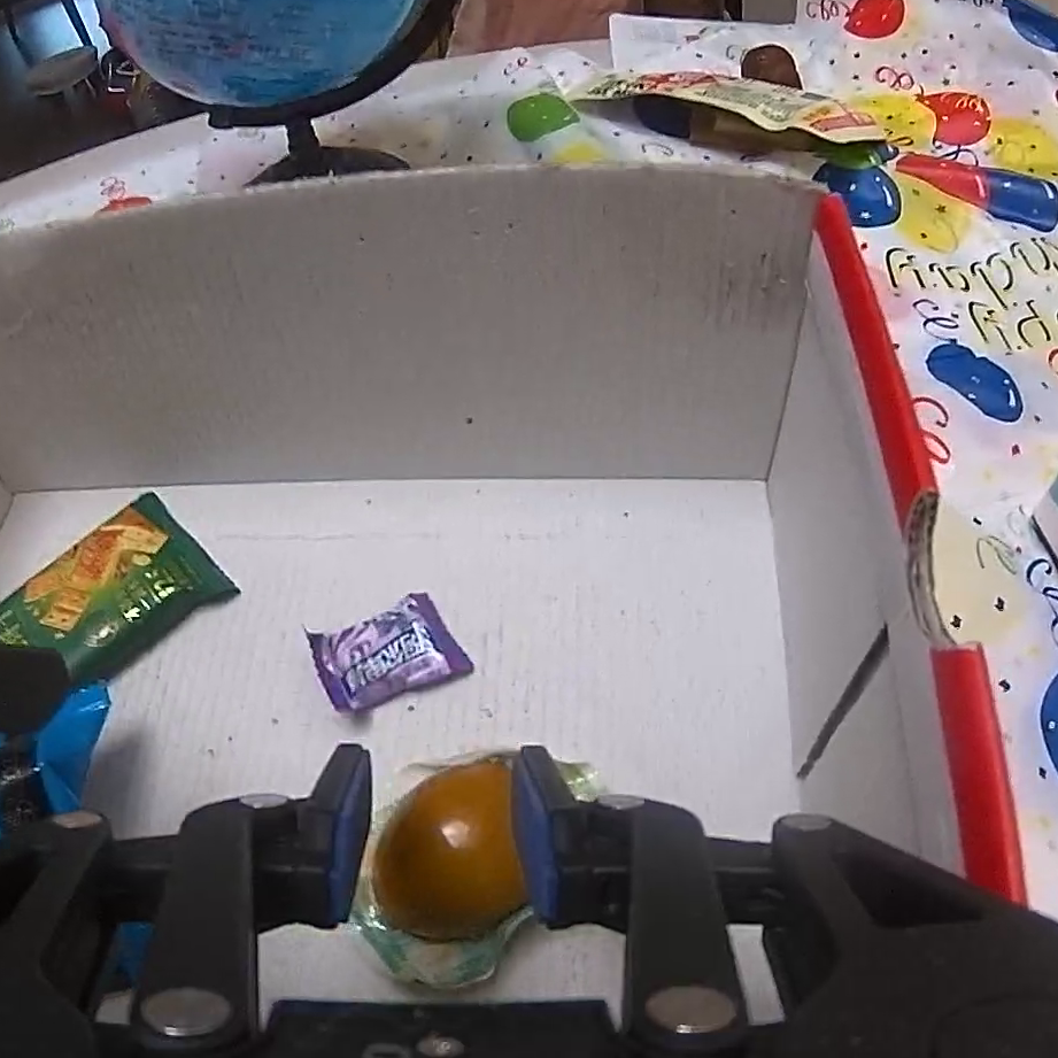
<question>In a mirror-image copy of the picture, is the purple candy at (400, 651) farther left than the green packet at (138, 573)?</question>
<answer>Yes</answer>
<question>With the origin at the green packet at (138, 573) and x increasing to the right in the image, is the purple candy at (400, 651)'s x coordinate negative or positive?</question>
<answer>Positive</answer>
